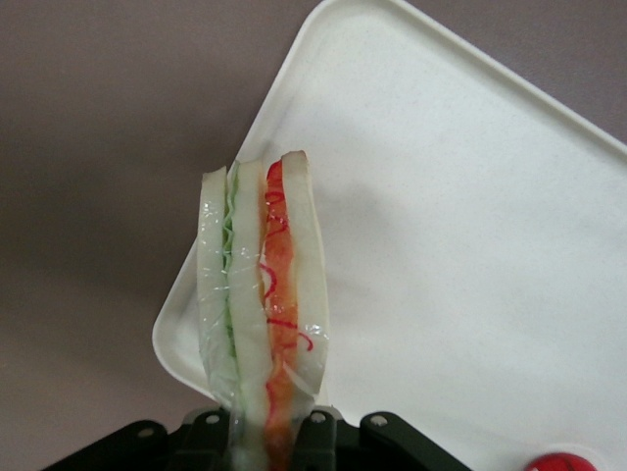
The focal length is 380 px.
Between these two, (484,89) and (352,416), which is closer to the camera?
(484,89)

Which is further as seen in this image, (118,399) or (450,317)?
(118,399)

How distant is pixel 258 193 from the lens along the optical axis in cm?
14.3

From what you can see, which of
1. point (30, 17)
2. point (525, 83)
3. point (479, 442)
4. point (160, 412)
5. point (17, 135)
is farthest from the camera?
point (160, 412)

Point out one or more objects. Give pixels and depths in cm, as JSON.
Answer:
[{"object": "tray", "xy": [470, 245], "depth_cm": 22.5}, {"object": "wedge-shaped white-bread sandwich", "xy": [262, 305], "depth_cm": 12.2}]

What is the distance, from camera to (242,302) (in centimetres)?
12.3

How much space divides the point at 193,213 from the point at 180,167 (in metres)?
0.029

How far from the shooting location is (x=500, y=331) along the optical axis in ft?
0.781

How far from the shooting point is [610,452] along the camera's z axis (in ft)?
0.830

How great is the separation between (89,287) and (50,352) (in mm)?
70

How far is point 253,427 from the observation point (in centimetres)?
11.1

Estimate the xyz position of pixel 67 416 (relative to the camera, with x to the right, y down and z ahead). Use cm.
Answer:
(-20.0, 14.1, 30.3)

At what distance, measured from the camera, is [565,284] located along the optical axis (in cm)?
22.5

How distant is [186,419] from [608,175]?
23.6 cm

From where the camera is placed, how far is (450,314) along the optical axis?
0.239 m

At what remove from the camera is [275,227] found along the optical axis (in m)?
0.134

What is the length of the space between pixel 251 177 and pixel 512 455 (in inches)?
10.44

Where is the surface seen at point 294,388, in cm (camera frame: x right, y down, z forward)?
(-0.7, 4.5, 11.6)
